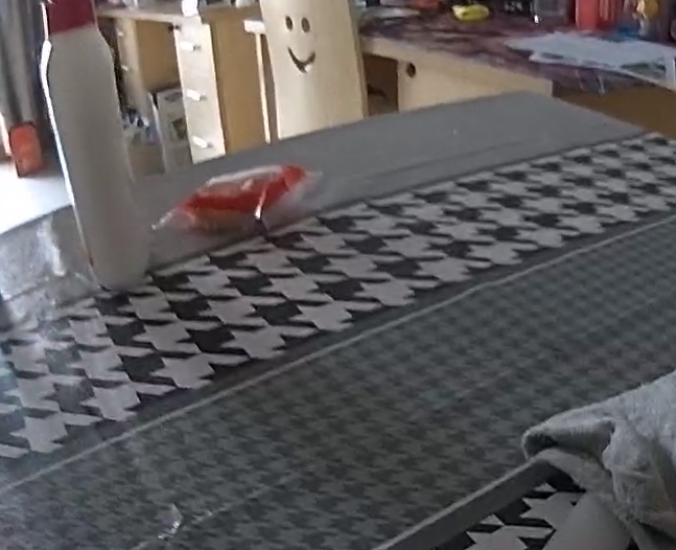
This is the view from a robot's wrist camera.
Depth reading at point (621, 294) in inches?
Roughly 12.3 inches.
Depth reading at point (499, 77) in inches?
Roughly 32.1 inches.
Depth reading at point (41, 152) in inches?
Roughly 120.6 inches.
